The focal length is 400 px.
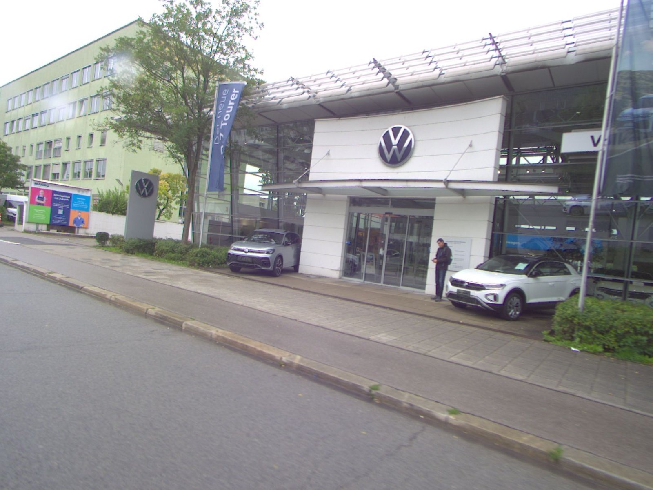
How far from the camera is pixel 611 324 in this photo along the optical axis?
25.2 ft

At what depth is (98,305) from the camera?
762cm

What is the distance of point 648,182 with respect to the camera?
25.8ft

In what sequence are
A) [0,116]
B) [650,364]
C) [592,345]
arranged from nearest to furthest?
[650,364], [592,345], [0,116]

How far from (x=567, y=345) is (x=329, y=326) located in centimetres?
461

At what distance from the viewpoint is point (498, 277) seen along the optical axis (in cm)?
996

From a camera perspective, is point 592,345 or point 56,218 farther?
point 56,218

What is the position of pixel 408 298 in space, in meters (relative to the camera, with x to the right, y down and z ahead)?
(2.41, 1.53, 11.93)

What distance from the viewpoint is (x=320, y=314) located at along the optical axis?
8.60 meters

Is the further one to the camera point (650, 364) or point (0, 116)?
point (0, 116)

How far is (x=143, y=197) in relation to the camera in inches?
760

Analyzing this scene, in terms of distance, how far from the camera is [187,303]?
8.30 metres

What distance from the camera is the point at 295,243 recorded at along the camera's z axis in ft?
54.7

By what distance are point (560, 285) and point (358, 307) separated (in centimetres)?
541

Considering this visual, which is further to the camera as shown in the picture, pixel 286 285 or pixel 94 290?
pixel 286 285

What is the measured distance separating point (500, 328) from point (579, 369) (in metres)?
2.44

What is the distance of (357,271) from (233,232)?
28.0 ft

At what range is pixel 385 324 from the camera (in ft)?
26.7

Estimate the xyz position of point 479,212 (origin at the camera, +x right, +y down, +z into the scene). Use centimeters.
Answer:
(466, -96, 1245)

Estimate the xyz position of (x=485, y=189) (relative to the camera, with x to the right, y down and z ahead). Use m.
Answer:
(4.31, -1.45, 11.10)

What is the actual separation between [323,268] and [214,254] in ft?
14.0

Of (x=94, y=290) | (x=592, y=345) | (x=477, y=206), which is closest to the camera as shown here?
(x=592, y=345)

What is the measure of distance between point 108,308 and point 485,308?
27.1ft
